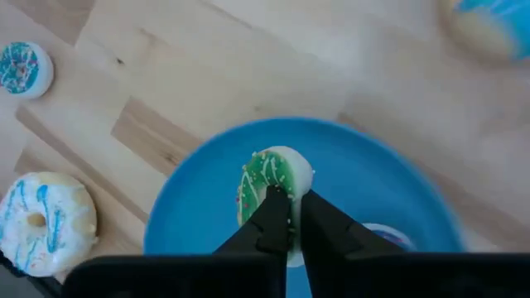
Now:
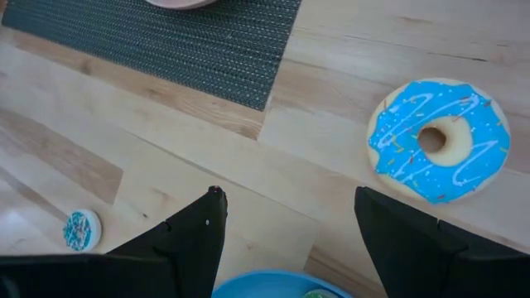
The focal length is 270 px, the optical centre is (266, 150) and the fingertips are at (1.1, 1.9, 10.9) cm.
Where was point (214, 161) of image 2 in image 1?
out of view
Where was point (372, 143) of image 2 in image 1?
out of view
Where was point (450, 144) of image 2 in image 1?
out of view
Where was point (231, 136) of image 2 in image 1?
out of view
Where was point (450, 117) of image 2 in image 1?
out of view
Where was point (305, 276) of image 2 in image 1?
[334, 123]
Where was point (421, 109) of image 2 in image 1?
out of view
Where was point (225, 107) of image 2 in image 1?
out of view
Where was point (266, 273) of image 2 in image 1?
[282, 119]
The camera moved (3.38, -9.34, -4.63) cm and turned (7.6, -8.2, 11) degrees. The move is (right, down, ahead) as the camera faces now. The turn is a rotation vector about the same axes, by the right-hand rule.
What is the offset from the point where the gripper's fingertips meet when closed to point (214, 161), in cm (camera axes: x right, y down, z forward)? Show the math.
Match in image 1: out of view, so can't triangulate
Depth by eye ≈ 26.4 cm
Right of the camera = (x - centre x) · depth / focal length = (214 - 266) · 26.4 / 270 = -5.1 cm
Down from the camera = (y - centre y) · depth / focal length = (161 - 150) · 26.4 / 270 = 1.1 cm
From the fingertips = (right, down, depth) - fingertips = (-5.1, 1.1, 26.4) - (1.1, 1.9, 10.9) = (-6.2, -0.8, 15.5) cm
Would closing now pinch that exact spot? no
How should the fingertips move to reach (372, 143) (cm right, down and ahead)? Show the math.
Match in image 1: out of view, so can't triangulate
Depth by eye ≈ 18.5 cm
Right of the camera = (x - centre x) · depth / focal length = (372 - 266) · 18.5 / 270 = 7.3 cm
Down from the camera = (y - centre y) · depth / focal length = (143 - 150) · 18.5 / 270 = -0.5 cm
From the fingertips = (right, down, depth) - fingertips = (7.3, -0.5, 18.5) - (1.1, 1.9, 10.9) = (6.2, -2.4, 7.6) cm
Would closing now pinch that exact spot? no
